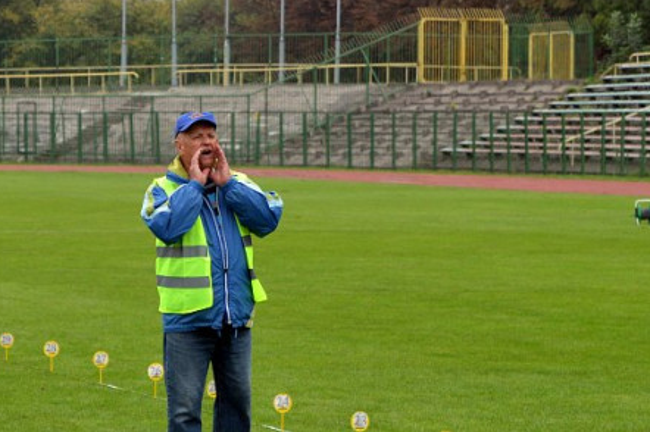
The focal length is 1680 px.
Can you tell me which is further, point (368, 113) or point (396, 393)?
point (368, 113)

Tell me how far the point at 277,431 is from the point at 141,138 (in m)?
60.5

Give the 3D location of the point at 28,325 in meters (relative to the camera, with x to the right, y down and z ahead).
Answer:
(-2.95, 1.09, 16.65)

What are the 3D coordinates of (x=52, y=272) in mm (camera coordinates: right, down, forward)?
(-3620, 750, 22190)

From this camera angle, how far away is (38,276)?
2159 cm

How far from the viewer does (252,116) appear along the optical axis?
6929 centimetres

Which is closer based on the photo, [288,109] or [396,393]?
[396,393]

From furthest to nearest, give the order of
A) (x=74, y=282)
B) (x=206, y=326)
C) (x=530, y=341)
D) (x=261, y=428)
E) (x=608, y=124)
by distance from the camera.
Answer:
(x=608, y=124) → (x=74, y=282) → (x=530, y=341) → (x=261, y=428) → (x=206, y=326)

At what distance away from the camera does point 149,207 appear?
926 cm

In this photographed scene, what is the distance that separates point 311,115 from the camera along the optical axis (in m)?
68.8

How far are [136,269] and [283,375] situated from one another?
366 inches

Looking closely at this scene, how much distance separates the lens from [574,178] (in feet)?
175

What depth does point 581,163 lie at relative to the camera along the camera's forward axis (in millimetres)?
54779

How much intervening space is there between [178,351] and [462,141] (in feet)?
172

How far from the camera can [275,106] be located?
71.5 m

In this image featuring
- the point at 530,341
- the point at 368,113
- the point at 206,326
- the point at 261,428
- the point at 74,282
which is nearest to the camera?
the point at 206,326

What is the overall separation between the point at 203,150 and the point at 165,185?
12.6 inches

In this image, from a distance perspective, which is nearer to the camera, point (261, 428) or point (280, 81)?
point (261, 428)

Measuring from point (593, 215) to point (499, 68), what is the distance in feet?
124

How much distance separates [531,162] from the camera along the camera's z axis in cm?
5721

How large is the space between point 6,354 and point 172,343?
5.41 meters

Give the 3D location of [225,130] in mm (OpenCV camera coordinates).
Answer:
(-4124, -3572, 69906)

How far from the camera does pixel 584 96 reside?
2443 inches
